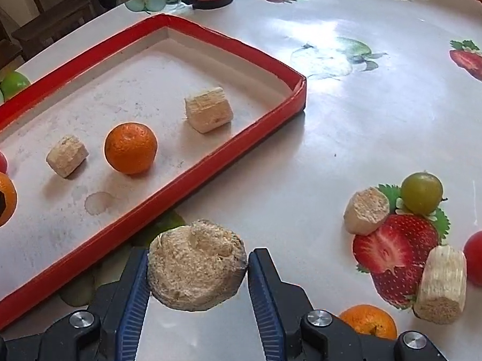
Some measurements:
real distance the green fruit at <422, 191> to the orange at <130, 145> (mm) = 185
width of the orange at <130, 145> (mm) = 35
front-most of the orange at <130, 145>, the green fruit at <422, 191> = green fruit
